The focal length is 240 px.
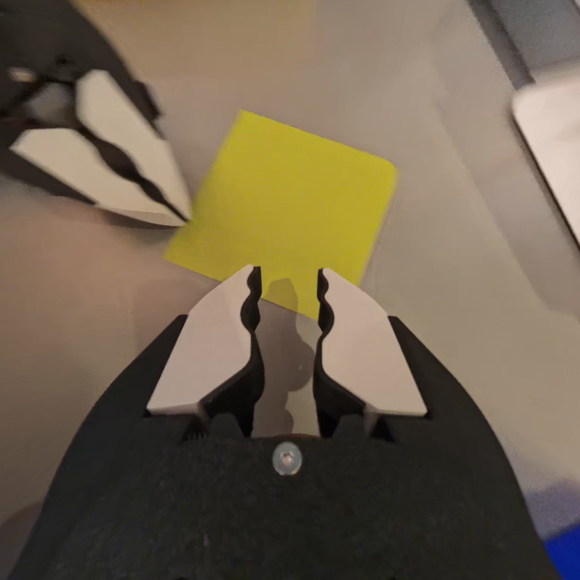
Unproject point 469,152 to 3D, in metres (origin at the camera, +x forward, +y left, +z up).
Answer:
(0.224, -0.166, 0.127)

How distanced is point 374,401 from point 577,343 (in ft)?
0.807

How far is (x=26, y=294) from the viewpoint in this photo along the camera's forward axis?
184 mm

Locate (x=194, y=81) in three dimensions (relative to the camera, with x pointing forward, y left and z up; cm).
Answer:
(22.6, 8.9, 19.3)

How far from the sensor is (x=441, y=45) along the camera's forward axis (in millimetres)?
246

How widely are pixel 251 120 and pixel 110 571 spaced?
269mm

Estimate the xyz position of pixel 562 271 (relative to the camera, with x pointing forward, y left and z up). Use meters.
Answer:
(0.206, -0.231, 0.016)

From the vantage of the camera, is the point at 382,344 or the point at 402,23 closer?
the point at 382,344

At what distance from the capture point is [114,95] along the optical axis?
0.140m

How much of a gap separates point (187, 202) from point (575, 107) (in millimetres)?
372

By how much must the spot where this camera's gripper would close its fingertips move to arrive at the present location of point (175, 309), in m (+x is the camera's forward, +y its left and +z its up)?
(0.044, 0.087, -0.025)

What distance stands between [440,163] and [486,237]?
0.254ft

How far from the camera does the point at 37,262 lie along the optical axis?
189mm

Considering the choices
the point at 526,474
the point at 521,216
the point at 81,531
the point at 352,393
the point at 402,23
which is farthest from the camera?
the point at 402,23

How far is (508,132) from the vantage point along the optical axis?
230mm

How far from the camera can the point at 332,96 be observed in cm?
22.9

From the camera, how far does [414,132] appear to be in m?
0.226

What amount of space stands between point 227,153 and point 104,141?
0.306 feet

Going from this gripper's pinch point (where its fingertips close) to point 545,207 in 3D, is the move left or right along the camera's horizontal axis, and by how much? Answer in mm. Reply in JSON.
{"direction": "right", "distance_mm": 228}

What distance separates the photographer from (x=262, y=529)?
1.59 inches

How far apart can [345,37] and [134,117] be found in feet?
0.757

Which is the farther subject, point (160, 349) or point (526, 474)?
point (526, 474)

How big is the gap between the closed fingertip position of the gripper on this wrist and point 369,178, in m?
0.134

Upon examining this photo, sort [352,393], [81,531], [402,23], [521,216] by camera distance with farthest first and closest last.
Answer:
1. [402,23]
2. [521,216]
3. [352,393]
4. [81,531]

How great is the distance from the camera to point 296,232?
0.667ft

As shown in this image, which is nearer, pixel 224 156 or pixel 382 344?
pixel 382 344

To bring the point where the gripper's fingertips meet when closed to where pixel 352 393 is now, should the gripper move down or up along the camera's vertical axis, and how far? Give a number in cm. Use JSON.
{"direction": "down", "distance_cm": 3.8}
